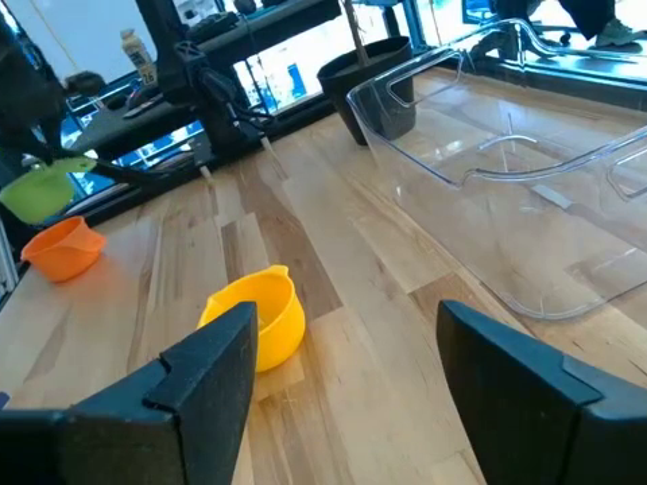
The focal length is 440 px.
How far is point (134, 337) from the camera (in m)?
0.401
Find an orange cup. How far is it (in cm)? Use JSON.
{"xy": [62, 251], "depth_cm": 55.3}
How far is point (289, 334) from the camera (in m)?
0.295
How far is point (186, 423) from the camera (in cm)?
5.9
